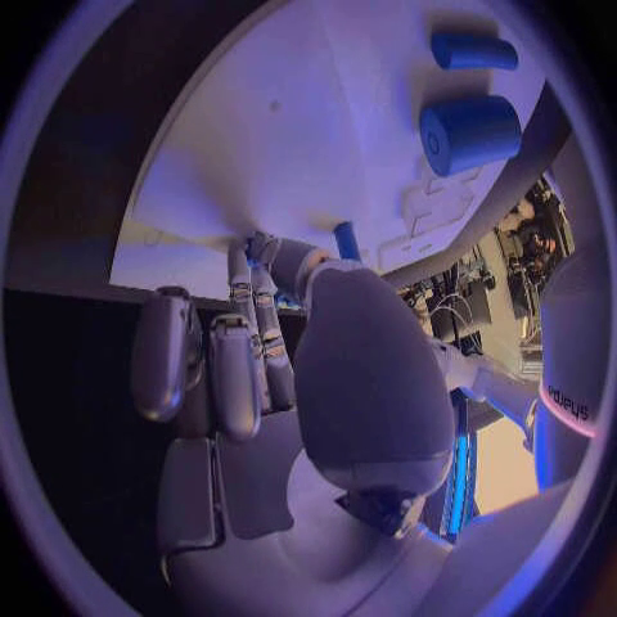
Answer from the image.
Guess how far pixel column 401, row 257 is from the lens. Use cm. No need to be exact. about 26 cm
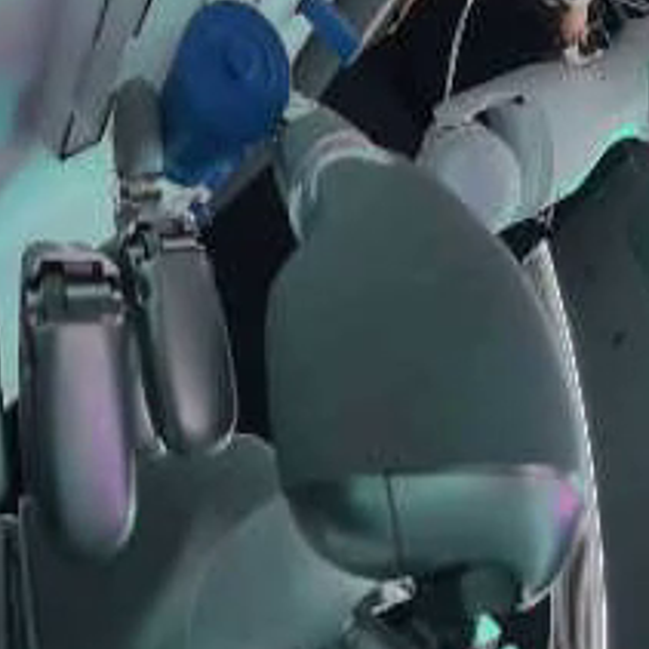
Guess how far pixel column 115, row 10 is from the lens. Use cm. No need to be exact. about 8 cm
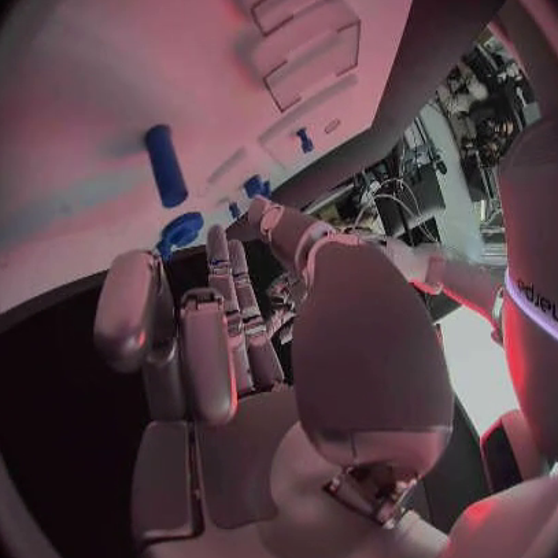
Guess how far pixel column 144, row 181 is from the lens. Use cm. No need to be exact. about 12 cm
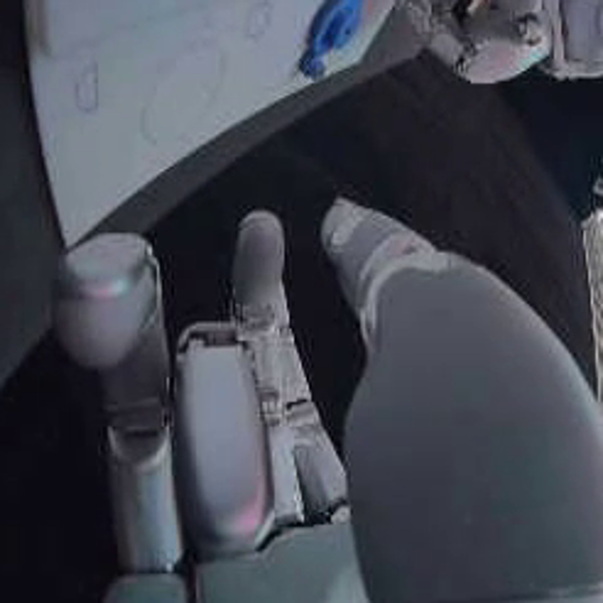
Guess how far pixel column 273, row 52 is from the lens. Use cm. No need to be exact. about 24 cm
